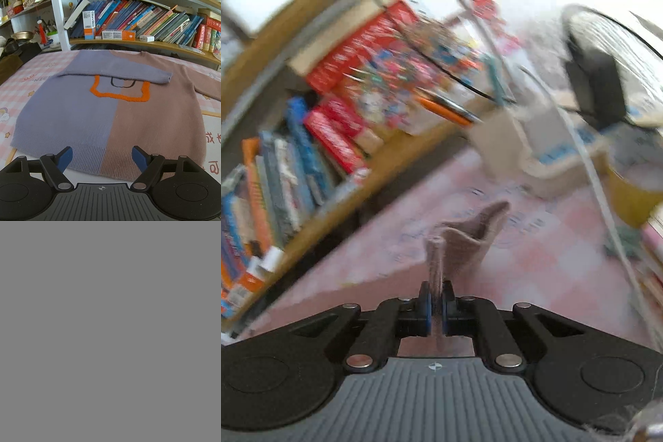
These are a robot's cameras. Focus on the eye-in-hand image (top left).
> Depth estimate for the wooden bookshelf at pixel (153, 44), please. I need it in inches. Round it.
18
> From the camera, how far is the sweater at pixel (102, 109) in inches? Round it.
9
> From where this photo was taken, how far away is the orange outline motif at pixel (119, 95) in inches? Round it.
11
> How far away from the viewer does the lilac sleeve at pixel (119, 71) sit in inches? Round it.
13
> Measure the wooden bookshelf at pixel (153, 44) to pixel (28, 48), straight line. I need it in inches. Round it.
25
> Of pixel (28, 48) and pixel (16, 135), which one is farther from the camera?
pixel (28, 48)
